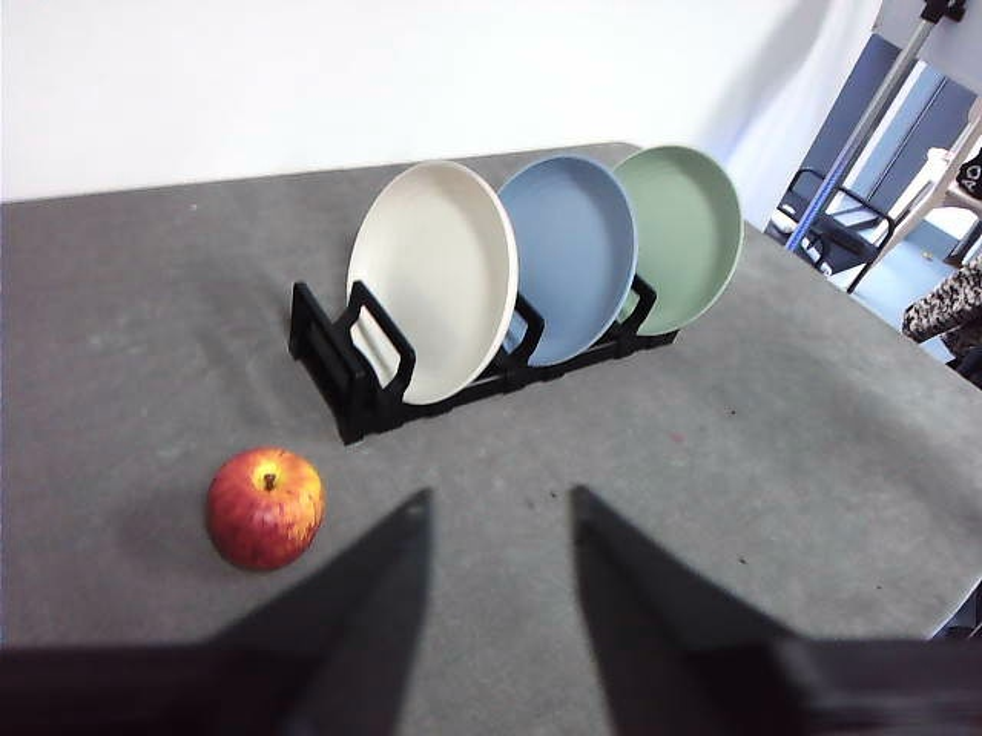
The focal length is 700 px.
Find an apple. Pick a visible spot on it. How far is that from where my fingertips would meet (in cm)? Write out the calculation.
Where the fingertips would meet: at (501, 509), depth ≈ 13.3 cm
Apple: at (267, 491), depth ≈ 44.7 cm
Forward = object depth − fingertip depth = 44.7 − 13.3 = 31.4 cm
Right of the fingertips ≈ -15.0 cm
Down from the fingertips ≈ 5.2 cm
Straight-line distance = √(forward² + right² + down²) = √(31.4² + (-15.0)² + 5.2²) = 35.2 cm
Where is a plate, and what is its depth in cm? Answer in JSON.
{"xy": [434, 256], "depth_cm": 62.2}
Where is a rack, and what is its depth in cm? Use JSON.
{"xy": [365, 407], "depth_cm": 56.9}
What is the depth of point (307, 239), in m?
0.76
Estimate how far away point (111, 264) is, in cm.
65.8
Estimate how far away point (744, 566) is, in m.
0.58
